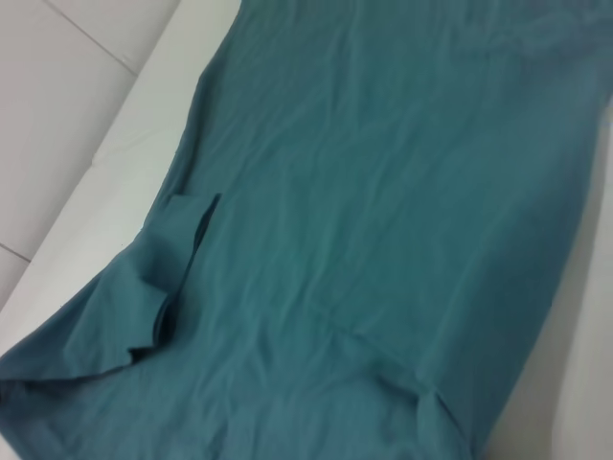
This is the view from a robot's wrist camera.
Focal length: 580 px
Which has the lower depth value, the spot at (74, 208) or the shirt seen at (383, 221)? The shirt seen at (383, 221).
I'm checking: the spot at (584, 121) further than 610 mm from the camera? No.
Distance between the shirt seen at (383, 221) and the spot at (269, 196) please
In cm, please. About 13.6 cm.
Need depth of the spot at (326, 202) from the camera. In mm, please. About 392 mm.
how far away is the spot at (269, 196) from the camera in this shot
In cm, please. About 45.2 cm.
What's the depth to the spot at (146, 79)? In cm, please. About 99.2 cm.
